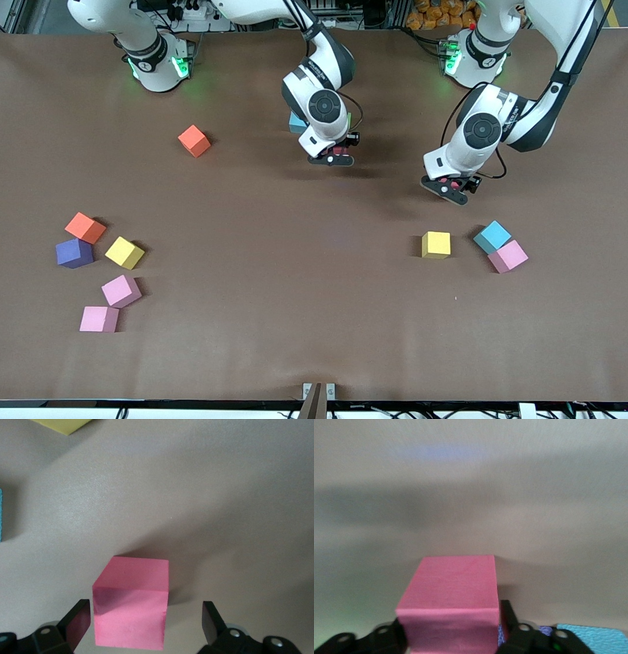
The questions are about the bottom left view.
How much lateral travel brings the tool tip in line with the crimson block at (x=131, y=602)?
Left by 1.1 cm

